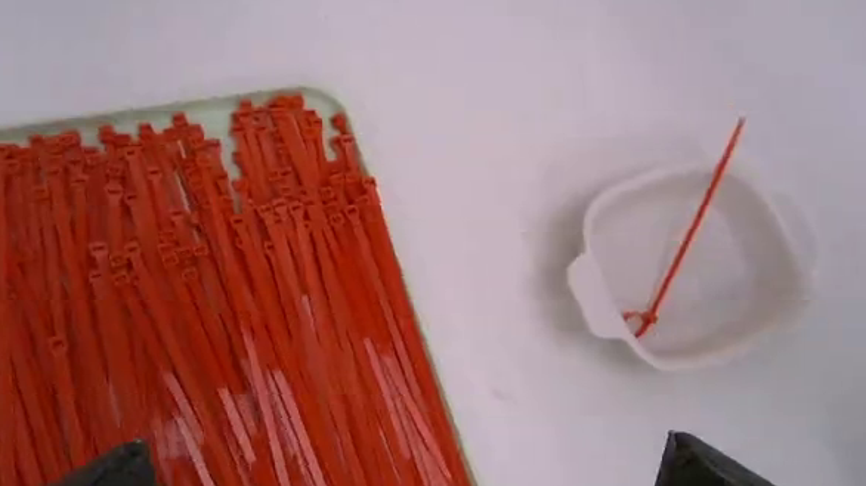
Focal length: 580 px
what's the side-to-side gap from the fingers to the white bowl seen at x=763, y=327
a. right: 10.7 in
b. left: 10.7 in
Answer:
a
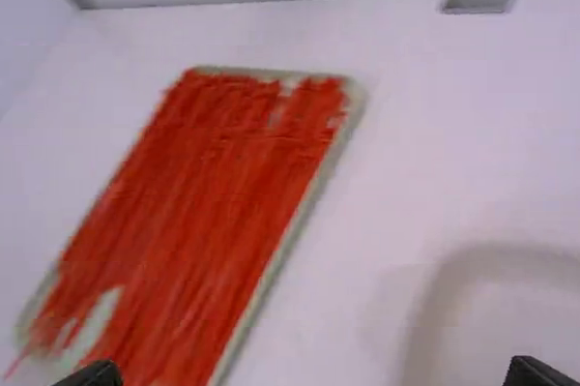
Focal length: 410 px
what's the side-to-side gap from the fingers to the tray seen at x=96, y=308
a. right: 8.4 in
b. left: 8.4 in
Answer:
b
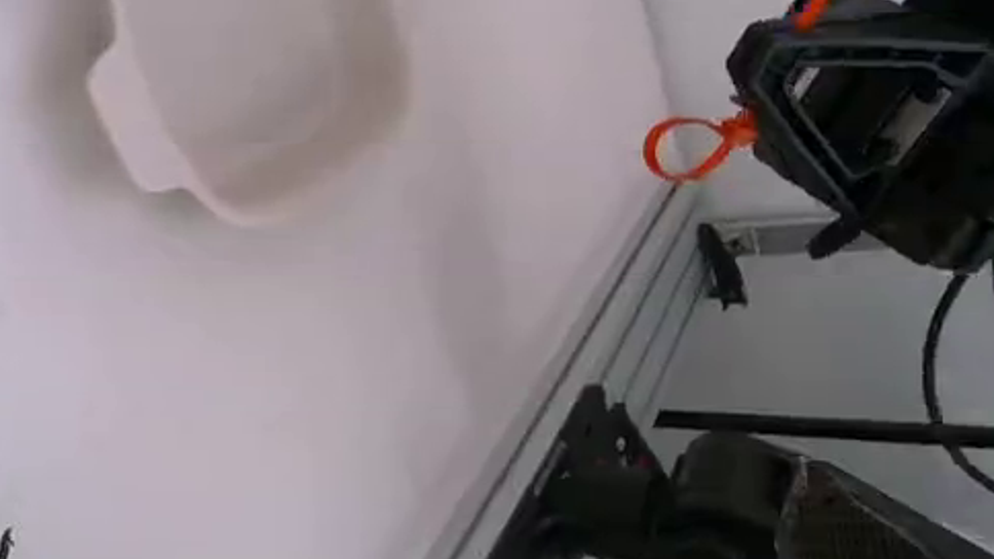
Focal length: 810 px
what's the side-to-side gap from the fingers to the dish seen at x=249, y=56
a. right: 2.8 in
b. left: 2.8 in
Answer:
b
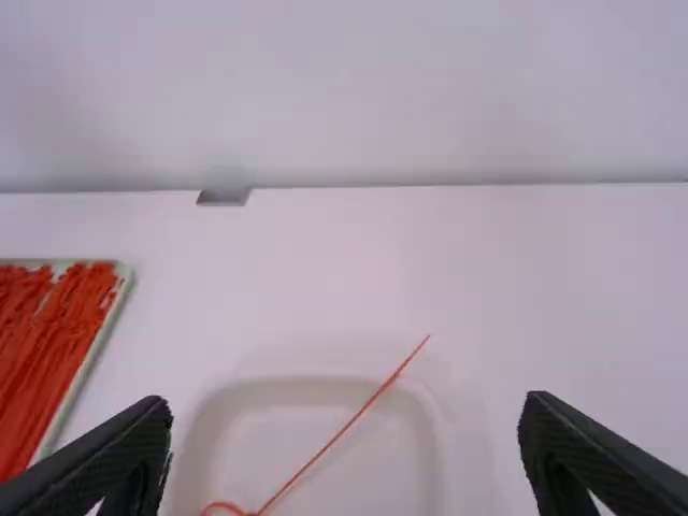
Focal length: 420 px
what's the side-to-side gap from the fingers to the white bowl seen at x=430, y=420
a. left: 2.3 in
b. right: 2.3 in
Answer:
b
